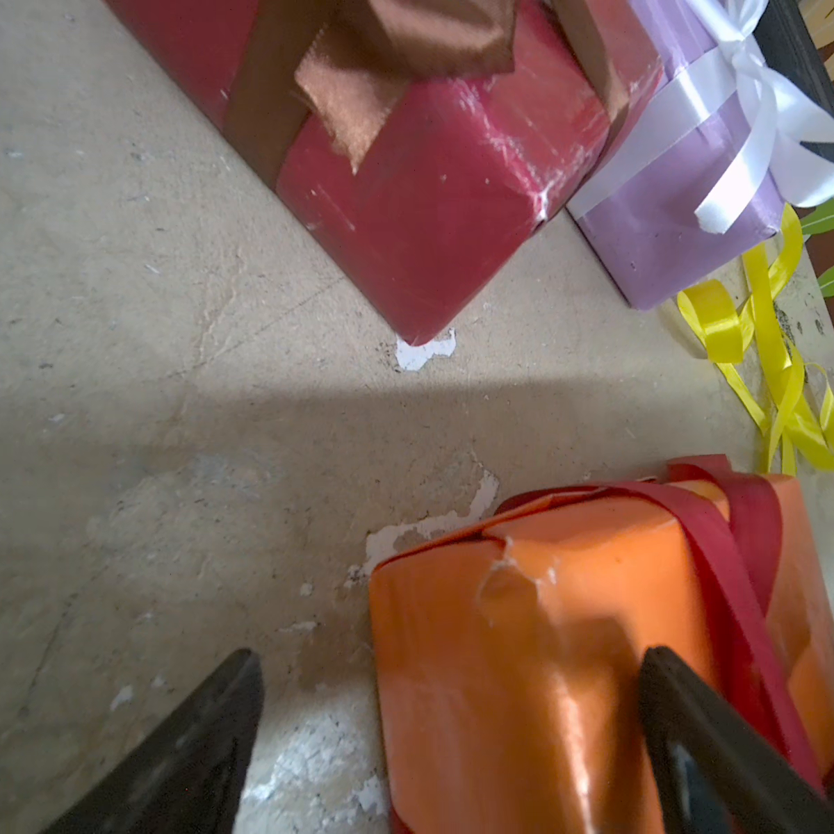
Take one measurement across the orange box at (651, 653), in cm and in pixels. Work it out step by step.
True size: about 14.4 cm
Endpoints: (381, 710), (830, 616)
Apparent size = sqrt((830 - 381)^2 + (710 - 616)^2) = 459 px
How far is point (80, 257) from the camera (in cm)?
12.3
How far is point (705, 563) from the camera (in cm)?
11.4
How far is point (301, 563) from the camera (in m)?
0.138
